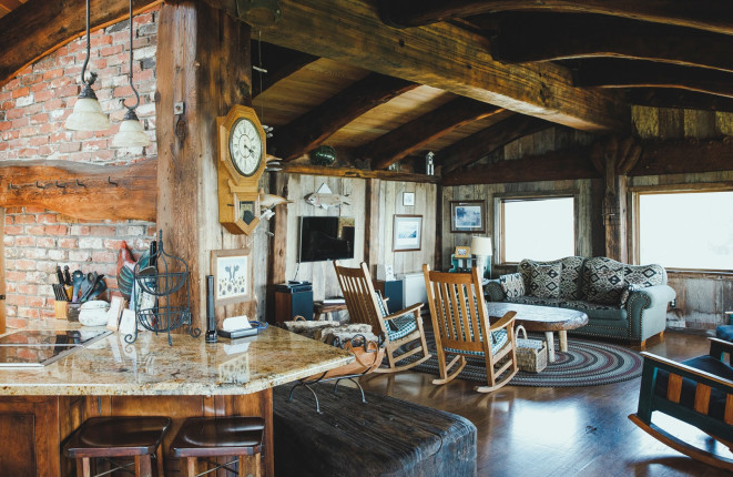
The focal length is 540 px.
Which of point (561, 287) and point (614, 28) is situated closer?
point (614, 28)

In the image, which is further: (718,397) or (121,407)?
(718,397)

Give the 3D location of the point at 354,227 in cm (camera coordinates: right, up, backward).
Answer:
(-18, 15, -763)

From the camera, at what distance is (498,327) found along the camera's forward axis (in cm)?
439

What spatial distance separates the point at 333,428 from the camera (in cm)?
252

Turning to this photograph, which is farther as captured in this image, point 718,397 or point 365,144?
point 365,144

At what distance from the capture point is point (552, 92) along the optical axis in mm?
5300

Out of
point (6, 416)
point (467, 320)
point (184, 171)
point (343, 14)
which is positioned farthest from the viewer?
point (467, 320)

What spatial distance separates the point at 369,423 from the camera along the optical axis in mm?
2581

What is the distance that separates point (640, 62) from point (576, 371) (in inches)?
114

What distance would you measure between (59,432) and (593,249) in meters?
7.03

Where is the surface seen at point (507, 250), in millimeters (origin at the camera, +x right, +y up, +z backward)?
(2162, -175, -8419)

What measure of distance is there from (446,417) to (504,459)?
2.55 feet

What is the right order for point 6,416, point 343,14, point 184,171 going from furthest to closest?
point 343,14
point 184,171
point 6,416

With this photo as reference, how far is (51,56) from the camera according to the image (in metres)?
3.36

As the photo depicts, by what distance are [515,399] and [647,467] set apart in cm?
120

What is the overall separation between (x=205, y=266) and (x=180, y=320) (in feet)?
0.95

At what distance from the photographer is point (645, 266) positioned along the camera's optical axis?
644cm

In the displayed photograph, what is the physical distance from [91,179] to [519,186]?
6.50 meters

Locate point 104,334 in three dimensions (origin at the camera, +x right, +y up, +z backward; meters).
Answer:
(-1.28, -0.47, -2.61)

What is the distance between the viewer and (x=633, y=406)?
4084 millimetres

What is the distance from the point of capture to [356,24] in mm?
3492

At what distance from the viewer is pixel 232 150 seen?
2609mm
